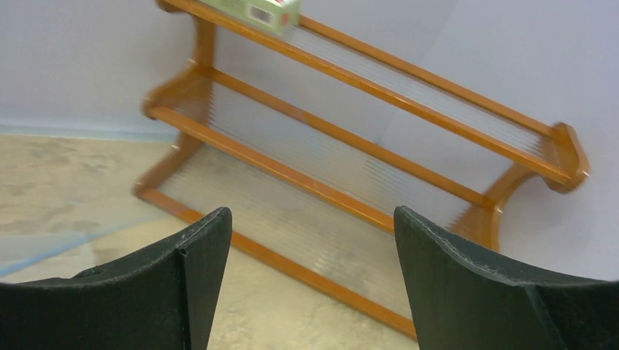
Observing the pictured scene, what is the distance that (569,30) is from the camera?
378 millimetres

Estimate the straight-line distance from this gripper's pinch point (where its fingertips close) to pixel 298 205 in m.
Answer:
0.427

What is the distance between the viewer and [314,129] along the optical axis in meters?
0.494

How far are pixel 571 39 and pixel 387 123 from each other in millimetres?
257

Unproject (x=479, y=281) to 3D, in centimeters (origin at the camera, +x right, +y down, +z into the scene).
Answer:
(3.8, 2.3, 7.3)

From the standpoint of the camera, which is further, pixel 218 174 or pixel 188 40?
pixel 218 174

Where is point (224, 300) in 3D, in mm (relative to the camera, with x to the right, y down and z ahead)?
(-125, 165, 435)

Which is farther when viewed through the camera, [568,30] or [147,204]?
[147,204]

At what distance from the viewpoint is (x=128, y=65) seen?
49.8 cm

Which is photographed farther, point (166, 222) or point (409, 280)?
point (166, 222)

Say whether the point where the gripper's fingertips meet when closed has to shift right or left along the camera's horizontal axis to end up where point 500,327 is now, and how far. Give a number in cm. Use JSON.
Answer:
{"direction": "right", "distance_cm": 4.0}

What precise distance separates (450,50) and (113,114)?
1.994ft

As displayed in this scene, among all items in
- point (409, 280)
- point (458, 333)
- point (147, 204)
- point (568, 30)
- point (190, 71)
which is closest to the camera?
point (458, 333)

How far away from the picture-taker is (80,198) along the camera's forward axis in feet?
1.556

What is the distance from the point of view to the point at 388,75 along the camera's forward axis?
0.378 m

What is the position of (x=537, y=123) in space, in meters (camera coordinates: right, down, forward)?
(0.271, -0.069, 0.382)

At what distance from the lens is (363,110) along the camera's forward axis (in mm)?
548

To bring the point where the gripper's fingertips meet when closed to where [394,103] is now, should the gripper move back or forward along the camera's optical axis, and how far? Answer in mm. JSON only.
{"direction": "forward", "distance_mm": 185}

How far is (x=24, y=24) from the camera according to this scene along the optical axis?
0.429 m

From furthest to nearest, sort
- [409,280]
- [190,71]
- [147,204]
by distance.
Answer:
[147,204], [190,71], [409,280]

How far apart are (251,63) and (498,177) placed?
0.415 metres

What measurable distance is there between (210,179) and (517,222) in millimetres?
486

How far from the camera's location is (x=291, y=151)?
52.6cm

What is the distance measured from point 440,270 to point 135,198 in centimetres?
51.7

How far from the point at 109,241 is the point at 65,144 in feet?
0.713

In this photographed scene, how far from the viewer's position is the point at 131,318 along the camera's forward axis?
0.069 metres

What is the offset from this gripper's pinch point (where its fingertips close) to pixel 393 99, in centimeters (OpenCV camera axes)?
(8.4, -10.0, 18.3)
